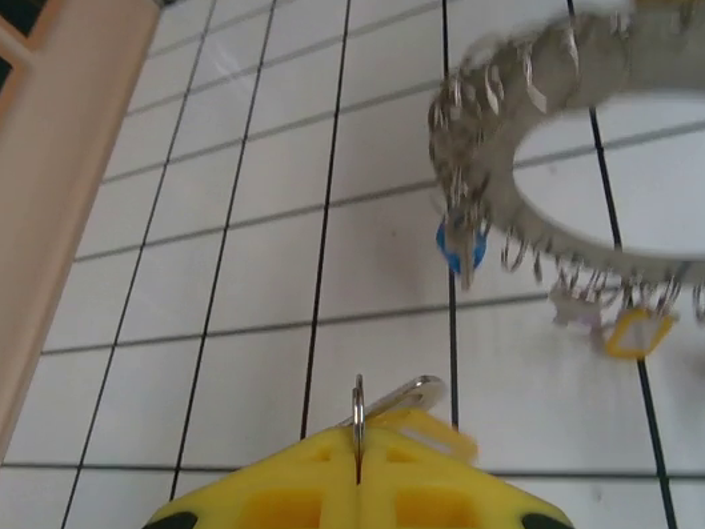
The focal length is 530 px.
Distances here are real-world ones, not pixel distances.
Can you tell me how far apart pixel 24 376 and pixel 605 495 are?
49.6cm

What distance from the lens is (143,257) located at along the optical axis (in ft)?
1.617

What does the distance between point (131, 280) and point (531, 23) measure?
40.8 cm

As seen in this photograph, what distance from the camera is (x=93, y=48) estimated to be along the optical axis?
0.656m

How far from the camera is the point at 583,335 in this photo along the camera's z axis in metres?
0.292

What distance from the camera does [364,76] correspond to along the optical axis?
1.548 feet

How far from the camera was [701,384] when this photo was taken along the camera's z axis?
257mm

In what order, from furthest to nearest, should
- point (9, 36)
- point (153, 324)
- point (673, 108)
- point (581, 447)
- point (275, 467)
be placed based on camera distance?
point (9, 36), point (153, 324), point (673, 108), point (581, 447), point (275, 467)

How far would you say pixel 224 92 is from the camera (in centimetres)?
56.0

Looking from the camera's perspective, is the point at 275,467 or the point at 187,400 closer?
the point at 275,467

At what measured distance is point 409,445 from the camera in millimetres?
84

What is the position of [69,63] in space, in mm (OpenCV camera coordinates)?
(-336, -239, 621)

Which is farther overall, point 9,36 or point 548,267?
point 9,36

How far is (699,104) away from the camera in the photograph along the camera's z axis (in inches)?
12.71

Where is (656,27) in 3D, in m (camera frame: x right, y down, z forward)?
(0.063, -0.049, 0.108)

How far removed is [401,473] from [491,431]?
0.769ft

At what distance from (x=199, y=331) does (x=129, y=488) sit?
12.3 cm
